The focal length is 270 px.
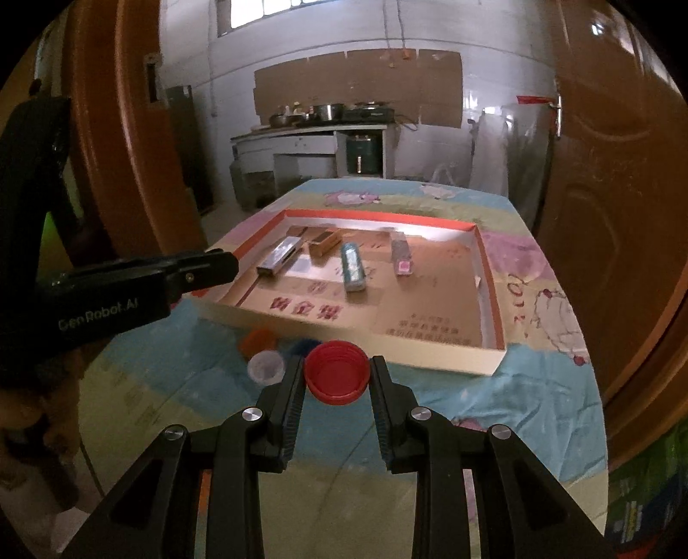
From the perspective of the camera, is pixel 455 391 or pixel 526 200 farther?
pixel 526 200

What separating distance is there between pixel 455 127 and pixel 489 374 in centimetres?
209.3

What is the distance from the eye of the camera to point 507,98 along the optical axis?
1.285 meters

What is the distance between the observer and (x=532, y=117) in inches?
37.35

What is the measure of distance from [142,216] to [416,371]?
0.383m

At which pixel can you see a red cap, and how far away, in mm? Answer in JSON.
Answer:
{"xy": [337, 378], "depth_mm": 115}

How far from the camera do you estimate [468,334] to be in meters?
0.222

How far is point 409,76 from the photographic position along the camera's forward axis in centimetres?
145.0

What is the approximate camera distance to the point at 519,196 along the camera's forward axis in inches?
48.66

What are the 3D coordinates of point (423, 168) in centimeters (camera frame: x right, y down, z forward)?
(67.2, -100.8, 186.5)

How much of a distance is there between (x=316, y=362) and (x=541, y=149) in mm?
1492

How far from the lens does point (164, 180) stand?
298mm

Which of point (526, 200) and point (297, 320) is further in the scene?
point (526, 200)

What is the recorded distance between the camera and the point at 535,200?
3.250 ft

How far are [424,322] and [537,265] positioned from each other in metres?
0.220

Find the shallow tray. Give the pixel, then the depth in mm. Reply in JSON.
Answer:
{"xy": [430, 350], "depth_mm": 185}

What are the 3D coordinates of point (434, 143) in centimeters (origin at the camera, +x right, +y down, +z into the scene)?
(74.0, -117.0, 171.7)

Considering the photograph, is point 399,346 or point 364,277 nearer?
point 399,346

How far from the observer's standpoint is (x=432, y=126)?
5.384 ft
